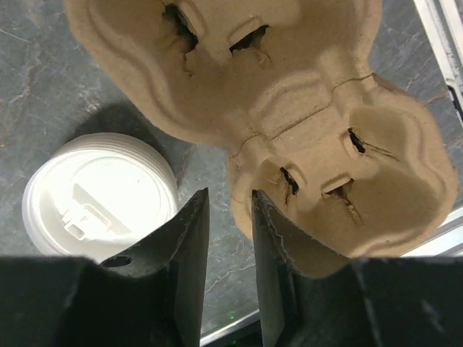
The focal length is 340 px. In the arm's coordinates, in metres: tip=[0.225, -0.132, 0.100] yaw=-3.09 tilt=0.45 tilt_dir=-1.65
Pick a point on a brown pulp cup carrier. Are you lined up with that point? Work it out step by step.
Brown pulp cup carrier: pixel (229, 45)
Going straight down, the gripper lands at: (228, 178)
Offset right in the picture ≈ 0.003 m
Offset up in the picture ≈ 0.056 m
Picture right, in the arm's axes = (cos(yaw), sin(yaw)) = (cos(-3.09), sin(-3.09)) = (-0.999, -0.052)
Picture up, in the arm's axes = (-sin(yaw), cos(yaw)) = (0.052, -0.999)
Move = offset right × picture right + offset up × picture up = 0.003 × (-0.999, -0.052) + 0.056 × (0.052, -0.999) = (0.000, -0.056) m
Target = tip + move = (0.225, -0.132) + (0.000, -0.056) = (0.225, -0.188) m
Length of the move = √(0.000² + (-0.056)²) = 0.056 m
Lined up (within 0.02 m)? 0.056 ≥ 0.02, so no
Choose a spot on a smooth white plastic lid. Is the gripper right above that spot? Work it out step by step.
Smooth white plastic lid: pixel (101, 192)
Going straight down, the gripper lands at: (228, 178)
Offset right in the picture ≈ -0.077 m
Offset up in the picture ≈ -0.031 m
Picture right, in the arm's axes = (cos(yaw), sin(yaw)) = (cos(-3.09), sin(-3.09)) = (-0.999, -0.052)
Picture up, in the arm's axes = (-sin(yaw), cos(yaw)) = (0.052, -0.999)
Move = offset right × picture right + offset up × picture up = -0.077 × (-0.999, -0.052) + (-0.031) × (0.052, -0.999) = (0.075, 0.035) m
Target = tip + move = (0.225, -0.132) + (0.075, 0.035) = (0.300, -0.097) m
Length of the move = √(0.075² + 0.035²) = 0.083 m
Lined up (within 0.02 m)? 0.083 ≥ 0.02, so no
